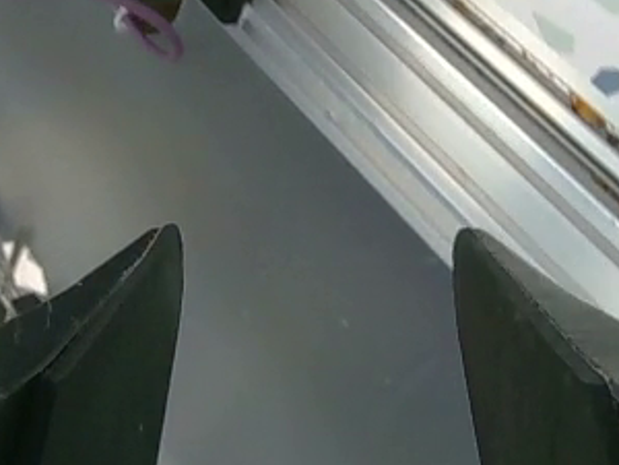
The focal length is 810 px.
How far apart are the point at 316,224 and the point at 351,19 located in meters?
0.13

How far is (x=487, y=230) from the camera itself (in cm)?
40.4

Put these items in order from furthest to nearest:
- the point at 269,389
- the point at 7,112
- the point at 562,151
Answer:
the point at 7,112, the point at 269,389, the point at 562,151

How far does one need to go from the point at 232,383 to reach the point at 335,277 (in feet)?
0.53

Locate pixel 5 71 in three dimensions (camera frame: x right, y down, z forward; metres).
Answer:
(-0.275, -0.145, 0.724)

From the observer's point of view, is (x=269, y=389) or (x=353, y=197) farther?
(x=269, y=389)

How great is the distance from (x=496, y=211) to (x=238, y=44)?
0.639ft

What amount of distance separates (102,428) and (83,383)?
0.01 metres

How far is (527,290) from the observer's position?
0.11 meters

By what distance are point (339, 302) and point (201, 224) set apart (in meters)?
0.13

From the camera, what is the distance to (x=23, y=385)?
78mm

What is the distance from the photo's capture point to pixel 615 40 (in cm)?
32.8

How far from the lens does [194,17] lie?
513mm

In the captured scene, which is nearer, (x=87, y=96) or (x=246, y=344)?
(x=246, y=344)

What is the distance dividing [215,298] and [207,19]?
0.665 ft

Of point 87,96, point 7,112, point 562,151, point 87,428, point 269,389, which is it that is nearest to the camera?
point 87,428

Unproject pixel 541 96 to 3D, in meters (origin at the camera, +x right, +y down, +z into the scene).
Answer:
(0.105, -0.062, 0.361)

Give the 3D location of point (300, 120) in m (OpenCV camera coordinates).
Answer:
(-0.005, -0.066, 0.473)

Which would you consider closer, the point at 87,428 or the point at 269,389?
the point at 87,428

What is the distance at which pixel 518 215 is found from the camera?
390 millimetres

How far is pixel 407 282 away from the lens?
1.488ft

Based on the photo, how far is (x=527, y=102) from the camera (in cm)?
36.7

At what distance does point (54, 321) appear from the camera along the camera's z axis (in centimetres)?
9.8
